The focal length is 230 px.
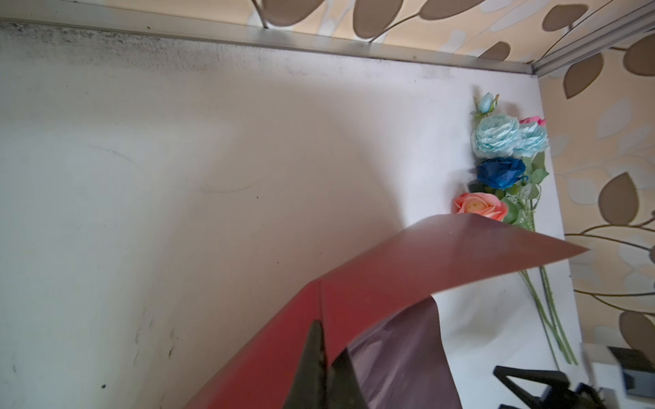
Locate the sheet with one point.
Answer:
(408, 270)

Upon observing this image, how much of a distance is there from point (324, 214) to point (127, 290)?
0.20 m

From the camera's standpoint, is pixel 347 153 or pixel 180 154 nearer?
pixel 180 154

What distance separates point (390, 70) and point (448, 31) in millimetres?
121

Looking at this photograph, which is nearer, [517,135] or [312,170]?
[312,170]

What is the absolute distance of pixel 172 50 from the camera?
0.743 ft

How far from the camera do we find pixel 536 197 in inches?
19.20

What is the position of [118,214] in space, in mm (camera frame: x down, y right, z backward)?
(9, -182, -199)

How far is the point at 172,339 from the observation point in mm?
206

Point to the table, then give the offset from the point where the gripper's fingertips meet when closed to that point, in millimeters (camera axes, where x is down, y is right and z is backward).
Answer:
(178,178), offset (-74, -142, -125)

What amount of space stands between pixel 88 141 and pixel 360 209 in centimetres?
27.6

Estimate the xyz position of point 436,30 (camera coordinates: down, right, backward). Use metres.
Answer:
(-0.252, 0.171, -0.353)

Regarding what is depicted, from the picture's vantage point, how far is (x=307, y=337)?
8.5 centimetres

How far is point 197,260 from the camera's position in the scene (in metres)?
0.22

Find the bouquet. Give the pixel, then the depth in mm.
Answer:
(504, 169), 366 mm

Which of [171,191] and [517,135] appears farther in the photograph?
[517,135]

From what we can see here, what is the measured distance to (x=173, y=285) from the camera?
0.687 ft

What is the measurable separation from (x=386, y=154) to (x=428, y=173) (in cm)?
8.6

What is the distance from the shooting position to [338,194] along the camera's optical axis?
0.29 m

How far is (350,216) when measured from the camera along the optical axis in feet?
0.96
